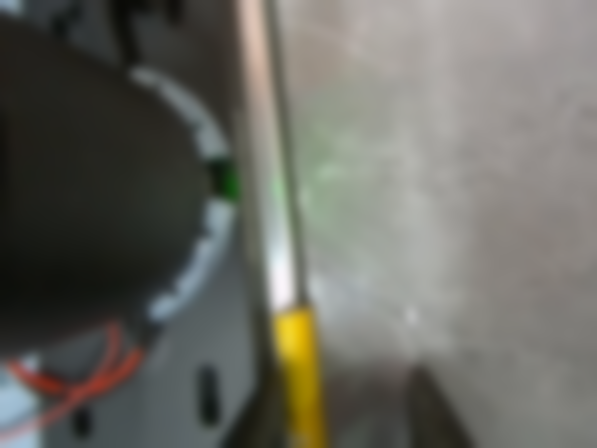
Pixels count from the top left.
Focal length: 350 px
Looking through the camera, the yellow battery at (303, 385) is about 10 centimetres away.
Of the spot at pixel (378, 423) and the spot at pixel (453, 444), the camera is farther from the spot at pixel (378, 423).
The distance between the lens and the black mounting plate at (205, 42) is 11 centimetres.
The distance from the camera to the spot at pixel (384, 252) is 10 centimetres.
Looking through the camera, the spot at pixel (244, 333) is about 10 centimetres away.
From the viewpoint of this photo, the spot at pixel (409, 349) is 10 centimetres away.
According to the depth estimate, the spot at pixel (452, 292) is 10 centimetres from the camera.
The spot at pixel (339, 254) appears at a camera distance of 10 centimetres.
